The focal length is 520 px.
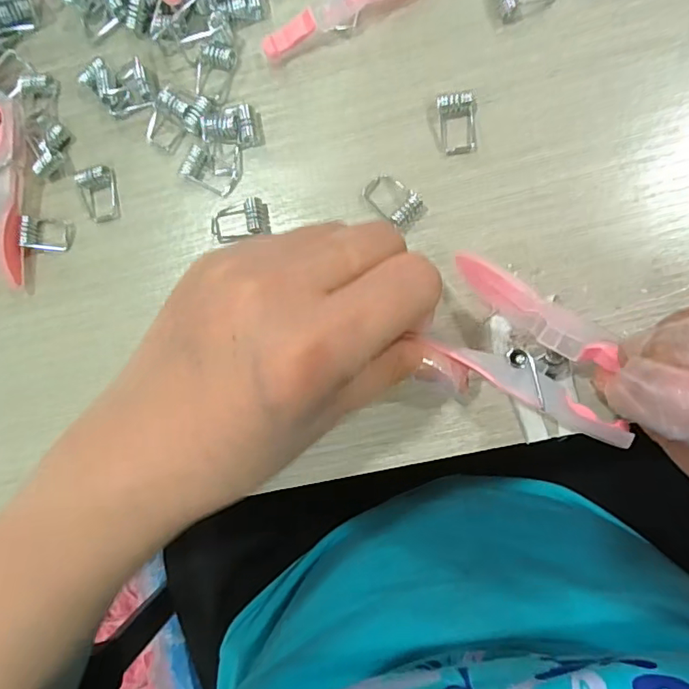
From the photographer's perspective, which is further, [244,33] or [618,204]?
[244,33]

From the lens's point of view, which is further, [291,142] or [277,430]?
[291,142]

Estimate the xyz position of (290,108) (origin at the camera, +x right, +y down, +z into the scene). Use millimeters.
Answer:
(-23, -99, 219)

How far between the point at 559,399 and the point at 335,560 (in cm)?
20.3

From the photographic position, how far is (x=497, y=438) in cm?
19.7

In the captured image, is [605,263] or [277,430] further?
[605,263]

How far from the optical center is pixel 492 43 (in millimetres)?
207

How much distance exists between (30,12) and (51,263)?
0.12 meters

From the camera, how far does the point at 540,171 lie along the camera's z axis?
0.20m

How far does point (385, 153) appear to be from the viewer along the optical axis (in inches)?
8.30

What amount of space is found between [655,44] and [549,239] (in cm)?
8.3

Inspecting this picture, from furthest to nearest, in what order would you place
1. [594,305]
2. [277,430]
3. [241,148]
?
[241,148]
[594,305]
[277,430]

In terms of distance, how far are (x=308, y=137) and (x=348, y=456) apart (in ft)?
0.43

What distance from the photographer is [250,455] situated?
0.15 m

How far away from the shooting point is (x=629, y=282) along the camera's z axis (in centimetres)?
19.3

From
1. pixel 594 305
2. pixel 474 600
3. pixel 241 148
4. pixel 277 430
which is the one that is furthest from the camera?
pixel 474 600

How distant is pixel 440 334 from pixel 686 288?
0.09m

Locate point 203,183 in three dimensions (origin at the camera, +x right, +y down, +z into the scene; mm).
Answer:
(-59, -68, 218)

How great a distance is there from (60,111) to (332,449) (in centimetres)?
19.2

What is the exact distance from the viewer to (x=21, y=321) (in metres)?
0.23

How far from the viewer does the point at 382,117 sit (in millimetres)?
212

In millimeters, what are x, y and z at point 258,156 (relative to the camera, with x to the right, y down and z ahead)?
(-36, -79, 218)

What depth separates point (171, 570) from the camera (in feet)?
1.66
